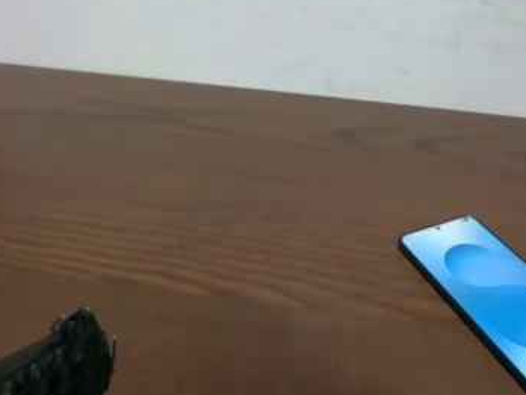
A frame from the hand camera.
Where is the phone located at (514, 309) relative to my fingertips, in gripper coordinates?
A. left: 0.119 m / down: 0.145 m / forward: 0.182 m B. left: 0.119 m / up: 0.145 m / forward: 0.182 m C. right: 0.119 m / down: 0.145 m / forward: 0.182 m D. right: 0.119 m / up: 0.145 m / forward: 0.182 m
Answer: C
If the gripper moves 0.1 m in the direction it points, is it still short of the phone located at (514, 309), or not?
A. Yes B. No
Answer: A
